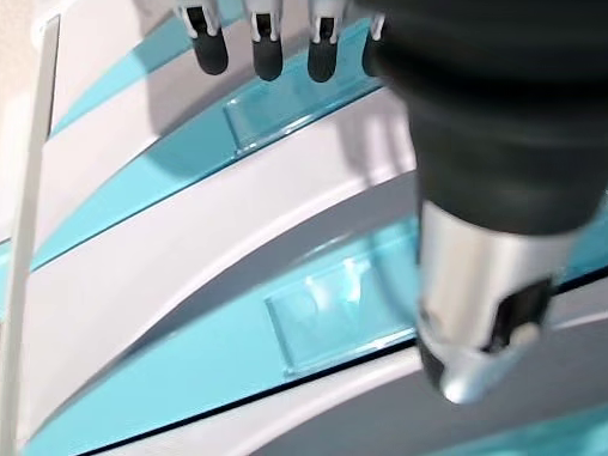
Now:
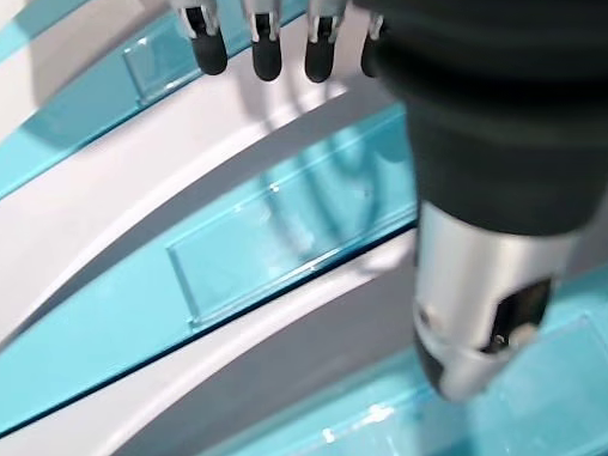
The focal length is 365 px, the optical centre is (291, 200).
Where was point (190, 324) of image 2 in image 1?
[285, 374]
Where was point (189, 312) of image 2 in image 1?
[284, 362]
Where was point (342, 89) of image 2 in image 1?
hidden
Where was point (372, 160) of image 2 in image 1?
hidden
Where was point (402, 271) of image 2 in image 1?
hidden
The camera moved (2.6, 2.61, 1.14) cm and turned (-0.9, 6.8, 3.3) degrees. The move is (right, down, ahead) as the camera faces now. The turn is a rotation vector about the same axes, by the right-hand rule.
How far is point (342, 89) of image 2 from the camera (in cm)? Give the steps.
Match in image 1: hidden, so can't triangulate
Depth by eye ≈ 19.3 cm
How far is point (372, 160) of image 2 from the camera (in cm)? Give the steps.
Match in image 1: hidden, so can't triangulate
Depth by eye ≈ 16.1 cm
